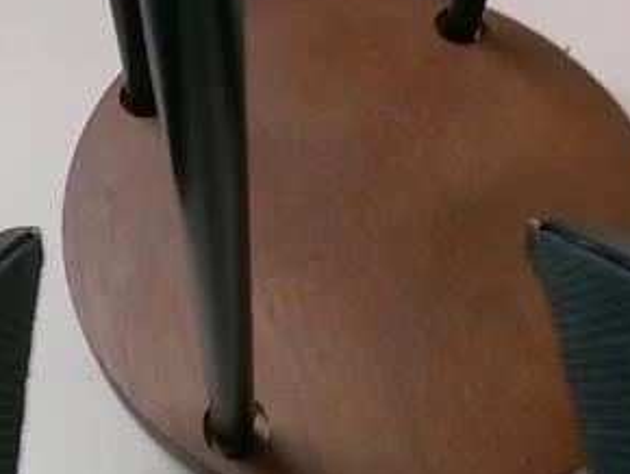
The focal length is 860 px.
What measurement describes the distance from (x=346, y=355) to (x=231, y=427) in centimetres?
2.8

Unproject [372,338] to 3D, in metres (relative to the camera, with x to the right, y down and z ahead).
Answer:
(0.009, 0.017, 0.147)

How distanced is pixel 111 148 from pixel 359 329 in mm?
57

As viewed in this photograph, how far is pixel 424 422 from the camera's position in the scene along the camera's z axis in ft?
0.464

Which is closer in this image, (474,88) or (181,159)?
(181,159)

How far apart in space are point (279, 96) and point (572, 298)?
8.5cm

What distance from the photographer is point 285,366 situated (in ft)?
0.469

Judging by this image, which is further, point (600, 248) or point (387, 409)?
point (387, 409)

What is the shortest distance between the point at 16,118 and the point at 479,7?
9.5cm

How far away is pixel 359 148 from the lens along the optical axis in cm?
16.5

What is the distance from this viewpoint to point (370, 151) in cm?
16.5

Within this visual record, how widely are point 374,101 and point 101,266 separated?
62mm

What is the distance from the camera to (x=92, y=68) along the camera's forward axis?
17.7cm

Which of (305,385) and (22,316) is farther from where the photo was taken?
(305,385)

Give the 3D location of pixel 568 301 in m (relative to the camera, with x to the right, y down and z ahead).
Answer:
(0.028, 0.007, 0.100)

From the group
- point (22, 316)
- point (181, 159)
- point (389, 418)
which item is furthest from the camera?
point (389, 418)

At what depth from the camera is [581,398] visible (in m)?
0.097

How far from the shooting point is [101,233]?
152 millimetres

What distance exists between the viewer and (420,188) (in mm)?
162

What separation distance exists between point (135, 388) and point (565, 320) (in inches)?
2.73

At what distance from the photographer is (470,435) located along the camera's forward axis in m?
0.141

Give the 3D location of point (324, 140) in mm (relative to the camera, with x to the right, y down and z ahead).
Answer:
(2, -19, 165)

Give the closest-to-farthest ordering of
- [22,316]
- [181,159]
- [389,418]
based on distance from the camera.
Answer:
[181,159], [22,316], [389,418]
